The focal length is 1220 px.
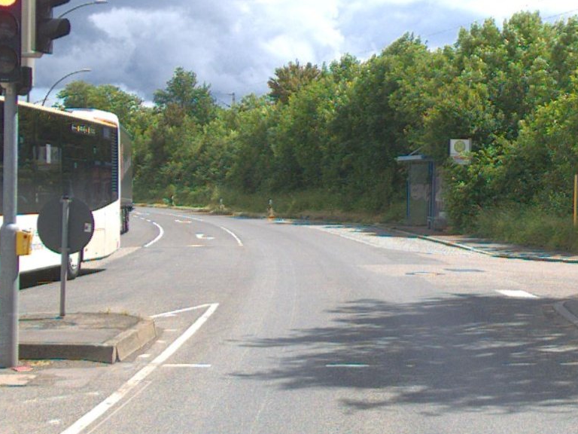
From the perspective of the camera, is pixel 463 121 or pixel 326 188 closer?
pixel 463 121

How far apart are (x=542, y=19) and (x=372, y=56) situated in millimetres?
14776

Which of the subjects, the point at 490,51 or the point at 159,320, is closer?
the point at 159,320

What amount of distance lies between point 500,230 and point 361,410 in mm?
33543

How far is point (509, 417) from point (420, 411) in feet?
2.14

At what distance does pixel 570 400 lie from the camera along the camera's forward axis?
8.75m

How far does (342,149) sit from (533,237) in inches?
1056

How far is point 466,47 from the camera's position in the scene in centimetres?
5055

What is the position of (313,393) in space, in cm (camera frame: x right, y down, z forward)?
(19, 127, 926)

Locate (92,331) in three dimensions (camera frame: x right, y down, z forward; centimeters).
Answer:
(-187, 105, 1209)

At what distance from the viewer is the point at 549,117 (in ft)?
123

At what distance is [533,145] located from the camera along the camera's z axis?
40655 mm

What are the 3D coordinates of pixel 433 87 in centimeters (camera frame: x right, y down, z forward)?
(619, -531, 5175)

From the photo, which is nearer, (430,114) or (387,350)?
(387,350)

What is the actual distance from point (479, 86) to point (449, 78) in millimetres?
3128

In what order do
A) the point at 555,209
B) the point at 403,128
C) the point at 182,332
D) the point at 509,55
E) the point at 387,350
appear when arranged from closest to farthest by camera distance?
1. the point at 387,350
2. the point at 182,332
3. the point at 555,209
4. the point at 509,55
5. the point at 403,128

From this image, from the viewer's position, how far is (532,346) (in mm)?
11758

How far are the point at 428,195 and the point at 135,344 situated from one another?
41.3 metres

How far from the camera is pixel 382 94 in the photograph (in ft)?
200

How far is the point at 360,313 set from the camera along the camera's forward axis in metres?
15.5

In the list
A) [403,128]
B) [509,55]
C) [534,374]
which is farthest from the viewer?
[403,128]

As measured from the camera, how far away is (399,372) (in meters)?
10.4

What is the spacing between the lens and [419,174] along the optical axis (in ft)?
176
